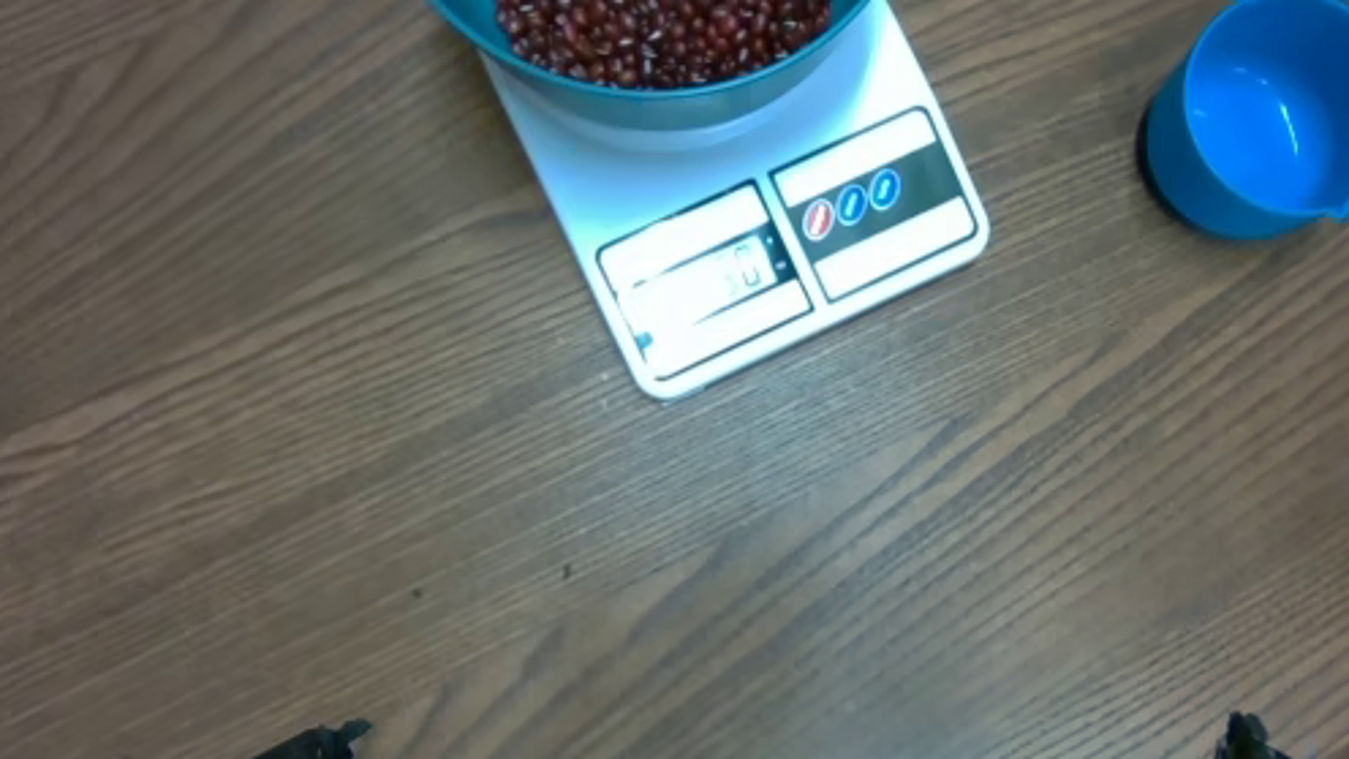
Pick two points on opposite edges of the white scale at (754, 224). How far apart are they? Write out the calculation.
True span ≈ 15.1 cm
Edges: (568, 236), (921, 72)
Span in pixels = √((921 - 568)² + (236 - 72)²) = 389 px
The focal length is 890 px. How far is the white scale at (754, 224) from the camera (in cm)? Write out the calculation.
Depth = focal length × true span / span in pixels = 890 × 15.1 / 389 = 34.5 cm
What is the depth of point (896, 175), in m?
0.34
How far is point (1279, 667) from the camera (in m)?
0.36
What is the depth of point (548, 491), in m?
0.35
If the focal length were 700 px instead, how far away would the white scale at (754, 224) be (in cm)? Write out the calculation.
Depth = focal length × true span / span in pixels = 700 × 15.1 / 389 = 27.2 cm
